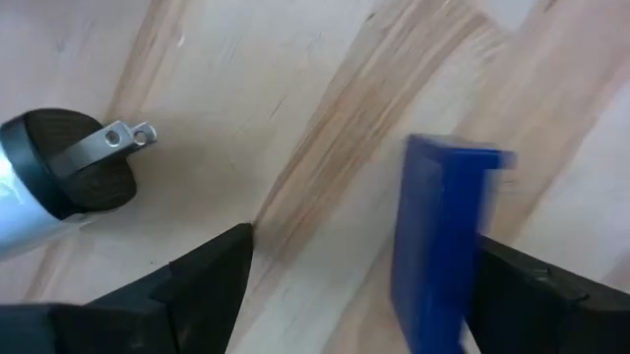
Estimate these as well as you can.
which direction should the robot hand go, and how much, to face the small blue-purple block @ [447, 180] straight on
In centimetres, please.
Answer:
2.2 right, 2.8 up
